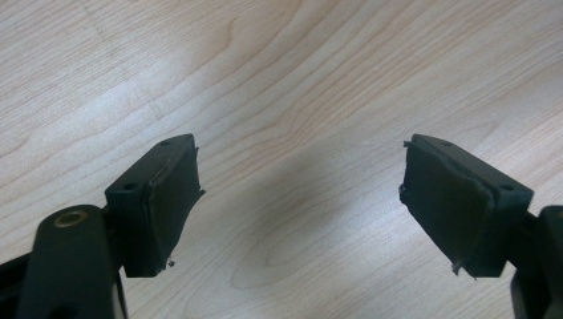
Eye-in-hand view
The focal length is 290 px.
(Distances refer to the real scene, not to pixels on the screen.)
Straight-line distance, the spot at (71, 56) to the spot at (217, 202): 120mm.
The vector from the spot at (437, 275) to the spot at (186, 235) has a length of 138mm.
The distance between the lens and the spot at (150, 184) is 73mm.
